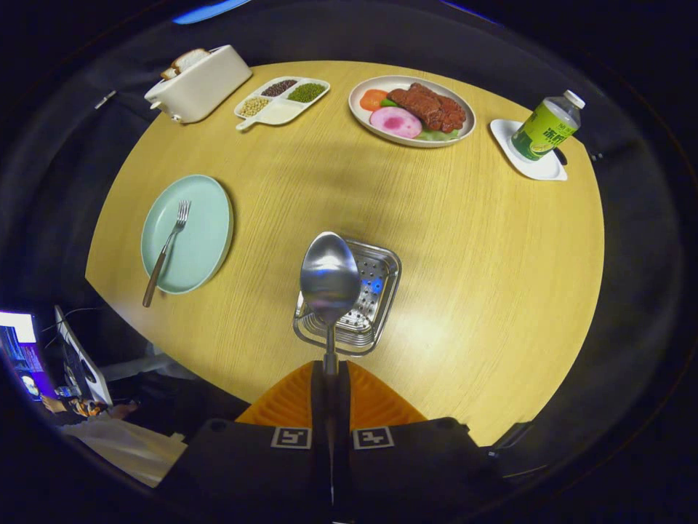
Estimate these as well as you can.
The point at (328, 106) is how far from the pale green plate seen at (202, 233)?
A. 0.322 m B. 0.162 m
A
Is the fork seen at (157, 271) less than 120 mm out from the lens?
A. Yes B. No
B
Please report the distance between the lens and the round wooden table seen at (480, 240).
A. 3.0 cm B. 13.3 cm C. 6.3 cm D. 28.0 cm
D
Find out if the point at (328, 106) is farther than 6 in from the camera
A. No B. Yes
B
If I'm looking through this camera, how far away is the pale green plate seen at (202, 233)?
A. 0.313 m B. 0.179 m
A
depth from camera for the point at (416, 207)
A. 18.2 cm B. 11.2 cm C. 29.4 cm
C
